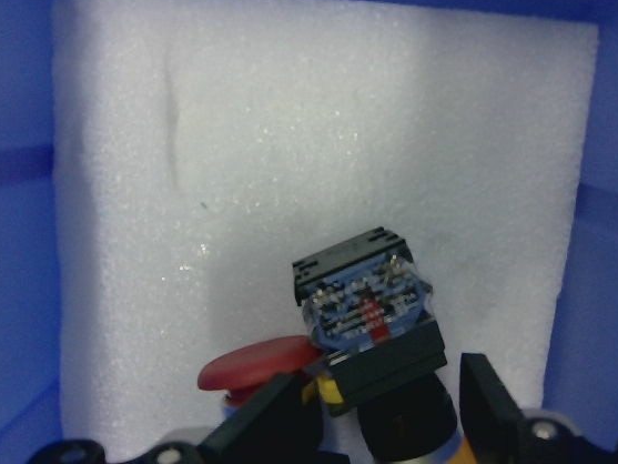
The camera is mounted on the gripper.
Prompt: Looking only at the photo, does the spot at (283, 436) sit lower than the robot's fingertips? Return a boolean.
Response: true

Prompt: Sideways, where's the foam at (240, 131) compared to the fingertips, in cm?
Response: left 4.6 centimetres

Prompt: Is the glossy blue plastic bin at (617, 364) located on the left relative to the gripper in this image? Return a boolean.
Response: false

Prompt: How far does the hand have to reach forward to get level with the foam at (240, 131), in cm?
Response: 3.4 centimetres

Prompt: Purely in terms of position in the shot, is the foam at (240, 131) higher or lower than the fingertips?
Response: higher

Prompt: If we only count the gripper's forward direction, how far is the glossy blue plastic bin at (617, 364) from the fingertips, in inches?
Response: 0.3 inches

